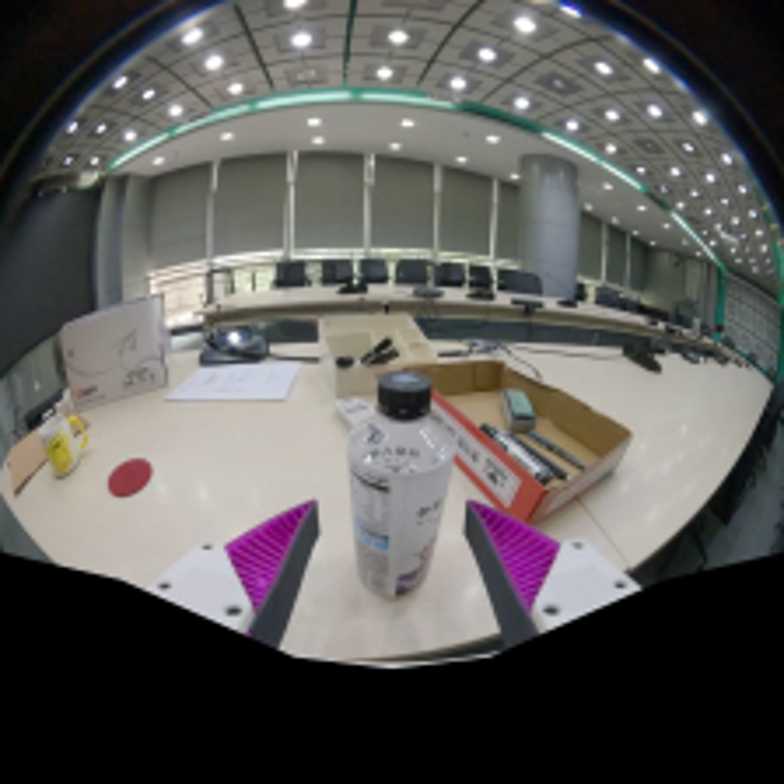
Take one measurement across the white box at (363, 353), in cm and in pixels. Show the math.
Physical span ≈ 22.9 cm
Edges: (322, 358), (430, 346)
Apparent span = √((430 - 322)² + (358 - 346)²) = 109 px
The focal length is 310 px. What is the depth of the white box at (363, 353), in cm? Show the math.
Distance = focal length × physical span / apparent span = 310 × 22.9 / 109 = 65.1 cm
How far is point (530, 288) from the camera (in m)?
3.231
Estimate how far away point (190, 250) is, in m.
3.850
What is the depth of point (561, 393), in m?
0.479
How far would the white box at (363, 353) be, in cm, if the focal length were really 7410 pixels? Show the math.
Distance = focal length × physical span / apparent span = 7410 × 22.9 / 109 = 1556.8 cm
